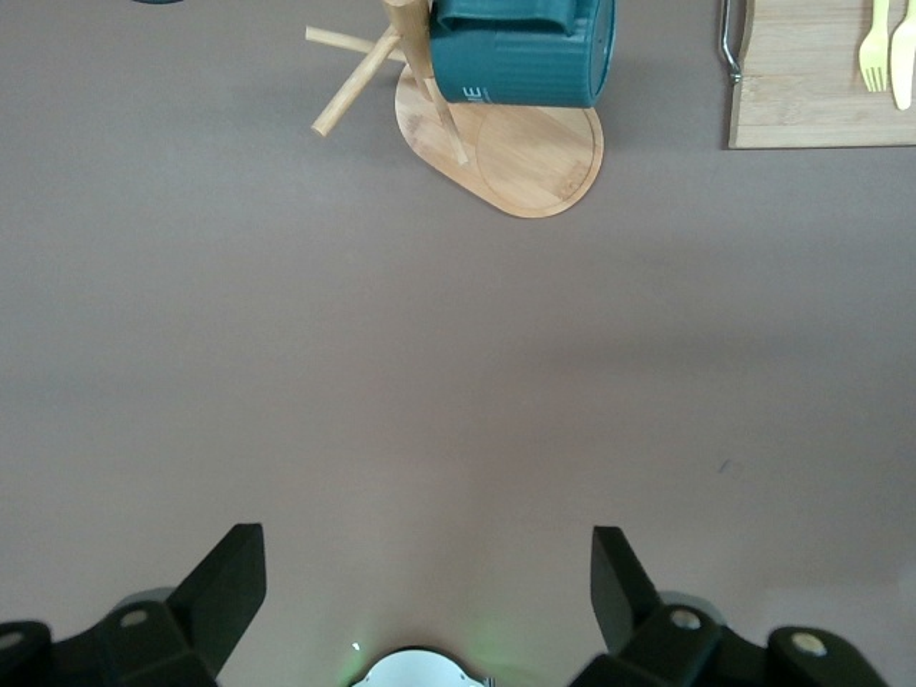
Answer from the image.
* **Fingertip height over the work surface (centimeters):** 46.0
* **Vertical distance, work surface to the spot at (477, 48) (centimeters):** 24.9
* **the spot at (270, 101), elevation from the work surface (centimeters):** 0.0
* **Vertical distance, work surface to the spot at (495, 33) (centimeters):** 25.7
